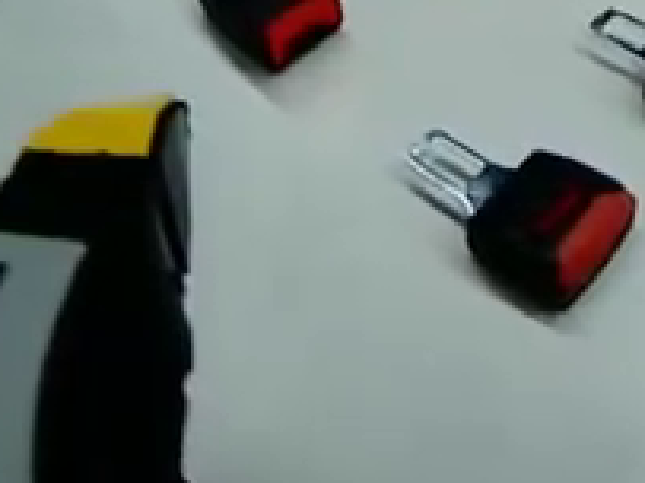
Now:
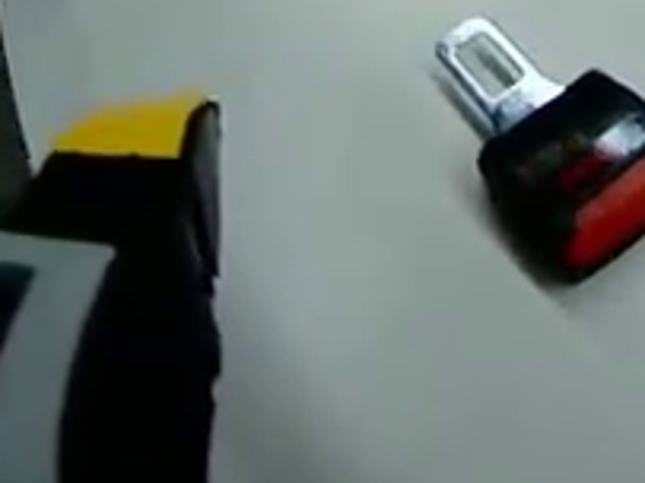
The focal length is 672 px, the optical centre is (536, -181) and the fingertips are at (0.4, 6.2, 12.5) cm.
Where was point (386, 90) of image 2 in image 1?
[364, 198]
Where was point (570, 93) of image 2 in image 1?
[524, 170]
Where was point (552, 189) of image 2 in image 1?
[536, 236]
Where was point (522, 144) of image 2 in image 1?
[500, 212]
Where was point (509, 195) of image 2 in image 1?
[497, 251]
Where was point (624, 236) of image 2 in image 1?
[594, 266]
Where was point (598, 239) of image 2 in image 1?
[577, 269]
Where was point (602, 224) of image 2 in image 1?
[578, 256]
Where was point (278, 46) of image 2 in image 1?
[260, 178]
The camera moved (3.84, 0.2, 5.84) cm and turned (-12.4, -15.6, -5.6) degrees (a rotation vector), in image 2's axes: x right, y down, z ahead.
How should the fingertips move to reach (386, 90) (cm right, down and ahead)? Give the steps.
Match in image 1: (364, 198)
Lens distortion: too large to triangulate
Estimated depth ≈ 20.5 cm
Right of the camera ≈ -5.0 cm
Down from the camera ≈ 8.9 cm
Offset = (right, down, depth) - fingertips = (-5.0, 8.9, 20.5) - (0.4, 6.2, 12.5) = (-5.4, 2.7, 8.0) cm
Between the fingers? no
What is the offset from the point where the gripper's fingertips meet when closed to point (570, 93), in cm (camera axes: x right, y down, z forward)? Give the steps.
Match in image 1: (524, 170)
Lens distortion: too large to triangulate
Estimated depth ≈ 17.8 cm
Right of the camera ≈ 0.9 cm
Down from the camera ≈ 7.7 cm
Offset = (right, down, depth) - fingertips = (0.9, 7.7, 17.8) - (0.4, 6.2, 12.5) = (0.5, 1.5, 5.3) cm
Between the fingers? no
